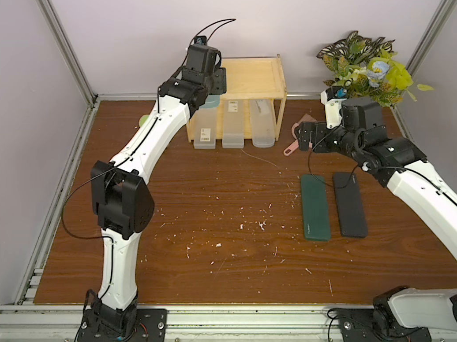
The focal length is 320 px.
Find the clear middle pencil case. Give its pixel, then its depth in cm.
(233, 111), 113.4 cm
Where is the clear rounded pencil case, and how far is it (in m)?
(262, 112), 1.146 m
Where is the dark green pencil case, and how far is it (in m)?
(315, 204), 0.947 m
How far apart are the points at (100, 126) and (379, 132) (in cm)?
94.0
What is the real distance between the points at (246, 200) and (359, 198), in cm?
34.0
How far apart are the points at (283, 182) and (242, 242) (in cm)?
23.0
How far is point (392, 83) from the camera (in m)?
0.941
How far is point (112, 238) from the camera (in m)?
0.576
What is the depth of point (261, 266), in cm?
83.7
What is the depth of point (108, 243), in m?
0.584
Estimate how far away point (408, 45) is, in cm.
108.2
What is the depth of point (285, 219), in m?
0.923
